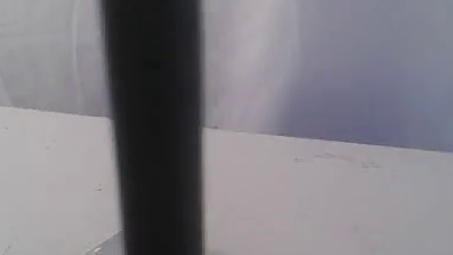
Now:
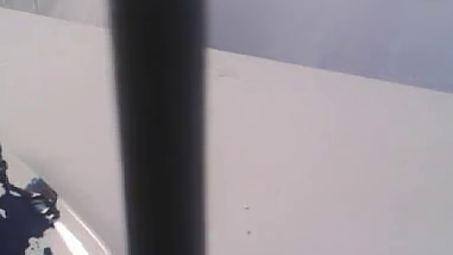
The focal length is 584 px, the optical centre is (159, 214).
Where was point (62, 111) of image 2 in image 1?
[232, 209]
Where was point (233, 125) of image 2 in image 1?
[383, 212]
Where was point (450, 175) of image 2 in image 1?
out of view
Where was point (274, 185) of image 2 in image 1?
out of view
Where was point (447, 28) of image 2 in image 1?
out of view
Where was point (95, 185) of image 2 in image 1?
out of view
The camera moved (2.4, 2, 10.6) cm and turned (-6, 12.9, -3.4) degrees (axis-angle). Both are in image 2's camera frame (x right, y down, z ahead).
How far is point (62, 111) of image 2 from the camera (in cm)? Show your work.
Match in image 1: (232, 209)
Lens distortion: small
Corrected for the turn = (232, 209) rotated by (6, -12.9, 3.4) degrees = (102, 148)
Shift in x = 102 - 62 = 40 px
Pixels from centre = 102 - 159 = -57 px
Depth = (focal length × move right - pixels from centre × move ahead) / shift = (584 × 2.4 - (-57) × 10.6) / 40 = (1401.6 - (-604.2)) / 40 = 2005.8 / 40 = 50.1 cm
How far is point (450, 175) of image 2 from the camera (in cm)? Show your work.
Match in image 1: out of view, so can't triangulate
Depth by eye ≈ 45.0 cm
